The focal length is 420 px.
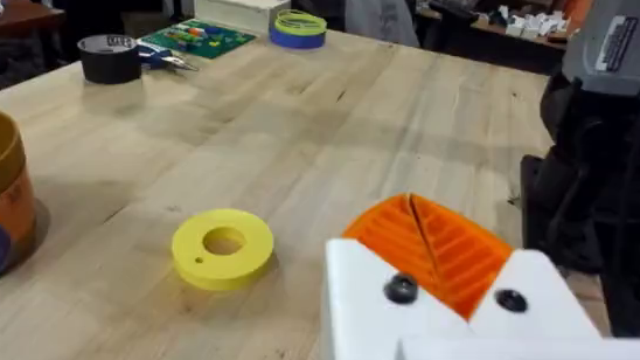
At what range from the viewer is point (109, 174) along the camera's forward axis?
1.495 feet

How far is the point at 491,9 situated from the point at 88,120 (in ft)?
5.562

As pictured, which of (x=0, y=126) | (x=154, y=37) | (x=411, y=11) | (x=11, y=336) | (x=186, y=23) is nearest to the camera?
(x=11, y=336)

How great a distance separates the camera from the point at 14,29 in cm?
112.2

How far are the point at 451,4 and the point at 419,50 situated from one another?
2.813 feet

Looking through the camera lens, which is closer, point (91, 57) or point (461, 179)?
point (461, 179)

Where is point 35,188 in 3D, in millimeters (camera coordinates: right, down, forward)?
(-290, 9, 424)

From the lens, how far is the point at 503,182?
537mm

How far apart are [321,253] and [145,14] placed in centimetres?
235.8

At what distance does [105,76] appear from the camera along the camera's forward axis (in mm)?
629

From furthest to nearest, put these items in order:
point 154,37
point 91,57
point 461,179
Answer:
point 154,37, point 91,57, point 461,179

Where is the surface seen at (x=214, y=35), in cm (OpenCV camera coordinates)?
(-21.3, -28.9, 85.2)

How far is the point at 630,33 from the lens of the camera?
1.128ft

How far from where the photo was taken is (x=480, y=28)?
1739mm

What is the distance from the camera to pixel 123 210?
411 mm

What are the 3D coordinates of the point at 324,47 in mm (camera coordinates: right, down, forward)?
(8, -276, 890)

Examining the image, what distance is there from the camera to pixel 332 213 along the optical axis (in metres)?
0.448

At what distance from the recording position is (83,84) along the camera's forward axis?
625 millimetres

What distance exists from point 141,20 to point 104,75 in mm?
1903

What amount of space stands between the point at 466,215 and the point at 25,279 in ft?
1.386

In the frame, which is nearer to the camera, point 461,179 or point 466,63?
point 461,179

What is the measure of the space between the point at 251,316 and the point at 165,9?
2.633 m

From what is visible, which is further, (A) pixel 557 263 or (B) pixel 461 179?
(B) pixel 461 179
